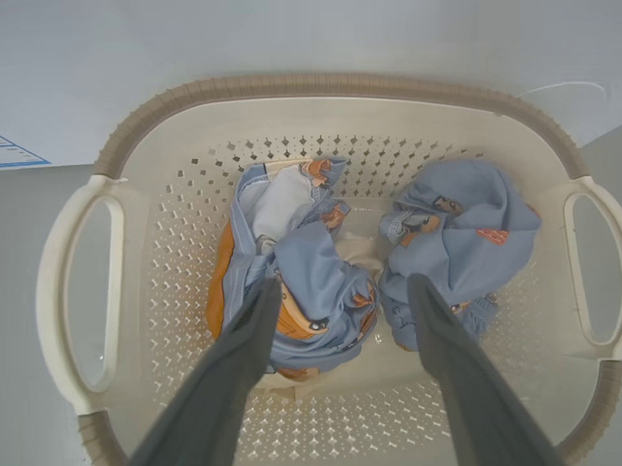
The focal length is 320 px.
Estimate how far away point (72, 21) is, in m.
0.13
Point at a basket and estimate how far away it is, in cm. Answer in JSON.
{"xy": [340, 85], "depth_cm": 18.6}
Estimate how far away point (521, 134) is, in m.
0.20
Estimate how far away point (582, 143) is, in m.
0.33
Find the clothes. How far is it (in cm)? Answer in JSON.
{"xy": [458, 242], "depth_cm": 20.2}
